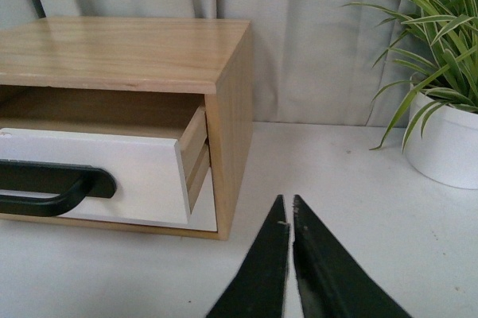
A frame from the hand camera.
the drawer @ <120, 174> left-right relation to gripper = left
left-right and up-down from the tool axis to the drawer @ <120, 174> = left 4 inches, down 3 inches
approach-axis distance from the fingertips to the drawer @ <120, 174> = 4 inches
